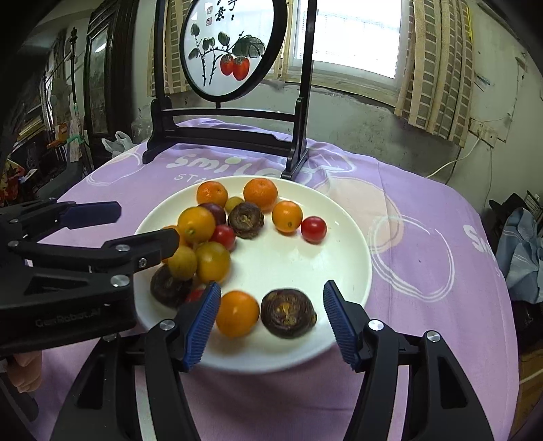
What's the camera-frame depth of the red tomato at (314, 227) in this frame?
234 mm
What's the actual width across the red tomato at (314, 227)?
30 mm
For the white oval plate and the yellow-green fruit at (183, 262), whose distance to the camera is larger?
The white oval plate
